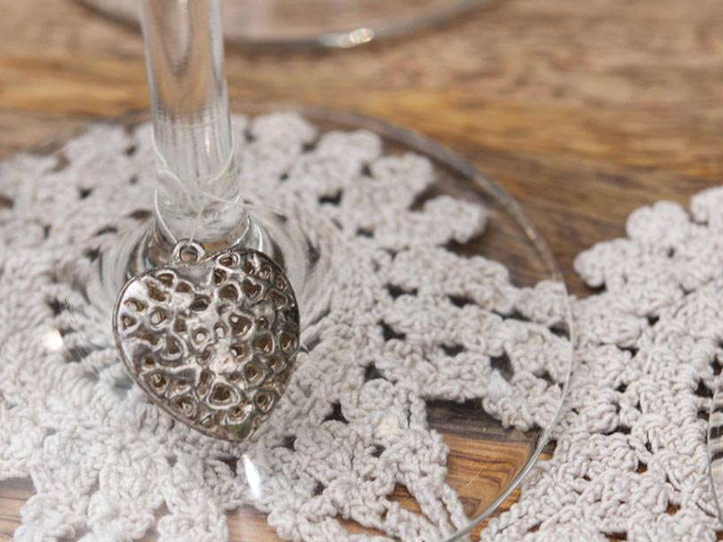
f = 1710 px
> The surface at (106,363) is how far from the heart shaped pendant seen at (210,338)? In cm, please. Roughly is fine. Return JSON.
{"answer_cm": 2}
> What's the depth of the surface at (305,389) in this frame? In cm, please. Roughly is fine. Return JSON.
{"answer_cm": 19}
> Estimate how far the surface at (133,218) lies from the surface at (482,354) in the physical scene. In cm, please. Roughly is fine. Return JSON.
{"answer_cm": 5}
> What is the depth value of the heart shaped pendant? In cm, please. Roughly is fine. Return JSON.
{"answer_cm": 18}
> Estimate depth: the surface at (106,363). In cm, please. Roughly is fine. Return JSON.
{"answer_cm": 20}
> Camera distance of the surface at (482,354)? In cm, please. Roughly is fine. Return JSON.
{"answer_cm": 20}
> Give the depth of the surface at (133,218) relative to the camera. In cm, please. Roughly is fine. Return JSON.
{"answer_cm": 22}
